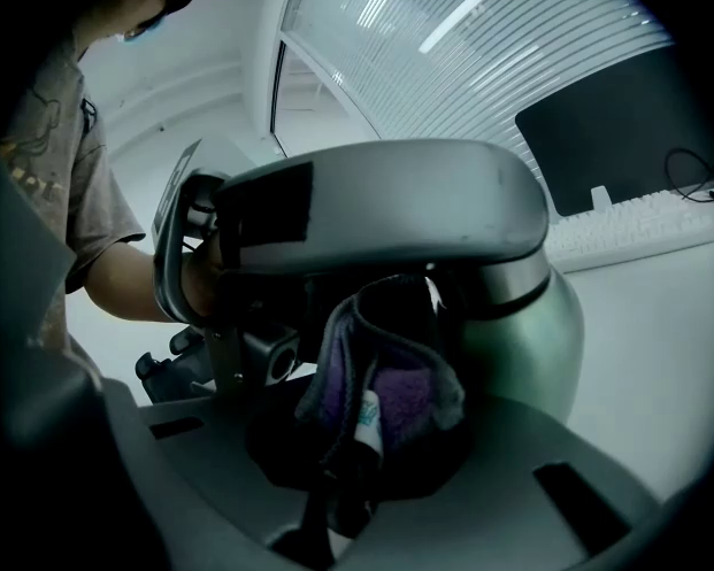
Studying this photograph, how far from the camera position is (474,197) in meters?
0.036

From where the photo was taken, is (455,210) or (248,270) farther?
(248,270)

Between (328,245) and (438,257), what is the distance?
0.030m

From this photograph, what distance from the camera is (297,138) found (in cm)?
156.3

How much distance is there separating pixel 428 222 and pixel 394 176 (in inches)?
0.58

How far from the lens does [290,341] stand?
0.328ft

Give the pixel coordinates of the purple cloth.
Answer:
(392, 396)

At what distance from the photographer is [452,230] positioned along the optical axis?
3.9cm

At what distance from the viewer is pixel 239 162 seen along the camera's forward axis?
90mm

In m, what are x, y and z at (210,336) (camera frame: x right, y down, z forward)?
(-0.087, 0.030, 0.084)

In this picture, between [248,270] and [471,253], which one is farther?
[248,270]

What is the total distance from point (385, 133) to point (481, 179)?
27.64 inches

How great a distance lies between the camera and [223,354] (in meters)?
0.085

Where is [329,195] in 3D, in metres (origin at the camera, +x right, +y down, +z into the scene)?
(-0.008, -0.025, 0.045)

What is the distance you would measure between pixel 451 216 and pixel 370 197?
0.021m

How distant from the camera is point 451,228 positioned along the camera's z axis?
0.126 ft

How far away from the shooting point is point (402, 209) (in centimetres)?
4.1
